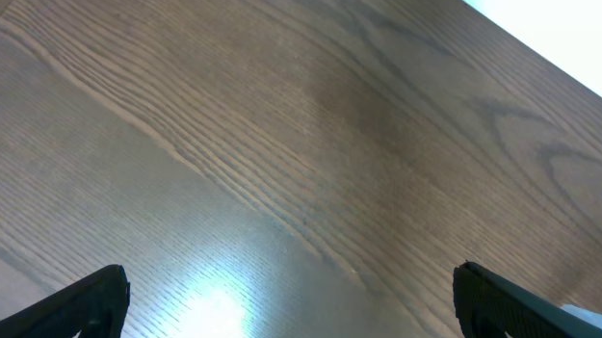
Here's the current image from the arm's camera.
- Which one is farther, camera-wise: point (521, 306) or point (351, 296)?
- Point (351, 296).
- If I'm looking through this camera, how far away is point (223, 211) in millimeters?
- 347 mm.
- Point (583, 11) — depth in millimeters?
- 381 mm.
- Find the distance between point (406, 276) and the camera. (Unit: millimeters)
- 349 mm.
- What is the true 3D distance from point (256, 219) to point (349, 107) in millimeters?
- 166 mm.
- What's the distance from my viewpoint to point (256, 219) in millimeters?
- 348 mm.
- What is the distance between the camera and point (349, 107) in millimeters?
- 363 mm.
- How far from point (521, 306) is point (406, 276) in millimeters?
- 310 mm.
